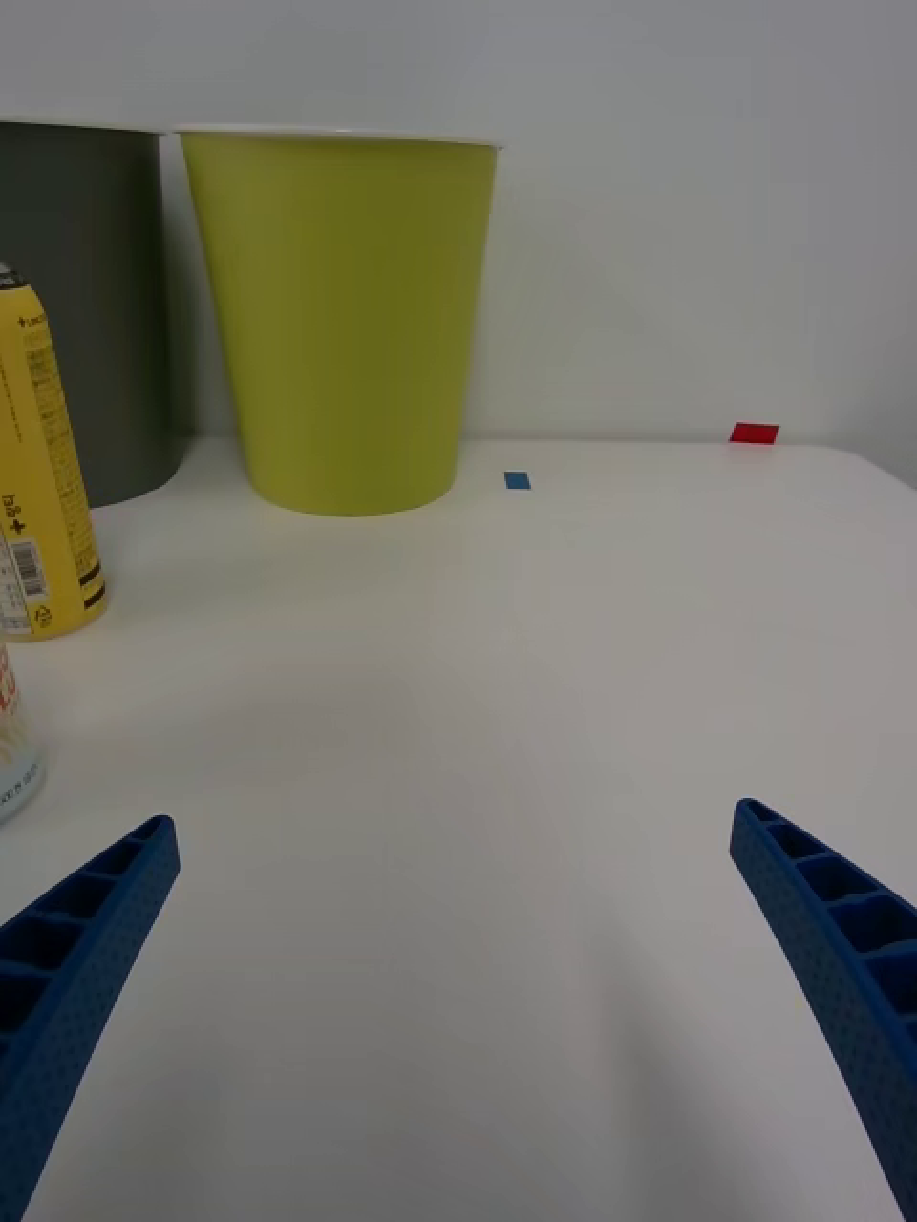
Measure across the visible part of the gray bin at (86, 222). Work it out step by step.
Physical size ≈ 22.7 cm
Endpoints: (74, 127), (99, 504)
Size in pixels = √((99 - 74)² + (504 - 127)²) = 378 px
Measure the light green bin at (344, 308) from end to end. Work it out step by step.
Physical size ≈ 22.9 cm
Endpoints: (315, 512), (339, 135)
Size in pixels = √((339 - 315)² + (512 - 135)²) = 378 px
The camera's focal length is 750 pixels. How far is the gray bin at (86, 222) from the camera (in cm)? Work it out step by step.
Depth = focal length · physical size / size in pixels = 750 · 22.7 / 378 = 45.0 cm
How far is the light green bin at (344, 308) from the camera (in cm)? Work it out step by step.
Depth = focal length · physical size / size in pixels = 750 · 22.9 / 378 = 45.4 cm
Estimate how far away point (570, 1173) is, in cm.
18.7
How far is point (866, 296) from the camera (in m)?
0.643
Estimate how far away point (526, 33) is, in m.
0.531
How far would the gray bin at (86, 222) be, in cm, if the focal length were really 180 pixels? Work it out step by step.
Depth = focal length · physical size / size in pixels = 180 · 22.7 / 378 = 10.8 cm
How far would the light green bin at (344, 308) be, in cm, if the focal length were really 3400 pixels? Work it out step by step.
Depth = focal length · physical size / size in pixels = 3400 · 22.9 / 378 = 206.0 cm
